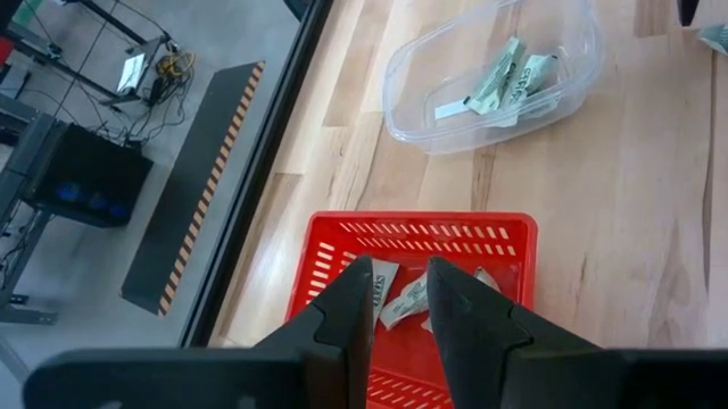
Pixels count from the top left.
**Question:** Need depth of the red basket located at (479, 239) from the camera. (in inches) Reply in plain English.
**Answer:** 8.8 inches from the camera.

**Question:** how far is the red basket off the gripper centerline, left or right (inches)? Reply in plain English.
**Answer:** 2.3 inches right, roughly.

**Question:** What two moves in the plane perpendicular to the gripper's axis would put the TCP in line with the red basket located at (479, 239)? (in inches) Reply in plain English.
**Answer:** The gripper should go 2.3 inches right and 1.5 inches down.

